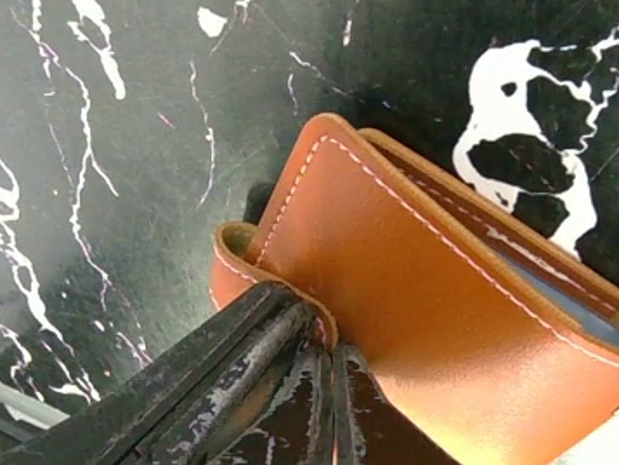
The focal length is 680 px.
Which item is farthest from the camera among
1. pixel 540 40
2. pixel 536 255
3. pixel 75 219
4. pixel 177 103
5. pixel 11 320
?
pixel 11 320

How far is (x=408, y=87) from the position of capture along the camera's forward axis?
11.3 cm

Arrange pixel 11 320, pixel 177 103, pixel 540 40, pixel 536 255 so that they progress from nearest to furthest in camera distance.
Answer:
pixel 540 40, pixel 536 255, pixel 177 103, pixel 11 320

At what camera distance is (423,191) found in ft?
0.37

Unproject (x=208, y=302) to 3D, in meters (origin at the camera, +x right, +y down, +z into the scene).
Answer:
(-0.027, 0.019, 0.183)

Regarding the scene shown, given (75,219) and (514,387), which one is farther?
(75,219)

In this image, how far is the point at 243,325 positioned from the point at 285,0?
5.9 cm

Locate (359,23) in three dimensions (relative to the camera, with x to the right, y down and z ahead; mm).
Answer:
(8, -33, 111)

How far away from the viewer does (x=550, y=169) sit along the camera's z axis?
0.11m

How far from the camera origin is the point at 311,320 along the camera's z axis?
138 mm

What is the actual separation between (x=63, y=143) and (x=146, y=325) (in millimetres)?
64

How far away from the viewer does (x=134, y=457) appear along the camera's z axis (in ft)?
0.36

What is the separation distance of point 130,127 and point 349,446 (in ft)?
0.31

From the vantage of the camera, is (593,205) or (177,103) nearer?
(593,205)

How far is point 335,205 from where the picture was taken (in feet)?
0.41

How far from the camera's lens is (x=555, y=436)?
0.12 m

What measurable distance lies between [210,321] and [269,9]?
0.06 metres

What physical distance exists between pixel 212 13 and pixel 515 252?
0.07 metres

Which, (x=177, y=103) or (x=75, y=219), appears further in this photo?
(x=75, y=219)

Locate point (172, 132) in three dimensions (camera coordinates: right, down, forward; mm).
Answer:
(-29, -21, 149)

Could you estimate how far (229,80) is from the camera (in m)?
0.13

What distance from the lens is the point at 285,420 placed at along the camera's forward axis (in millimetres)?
99
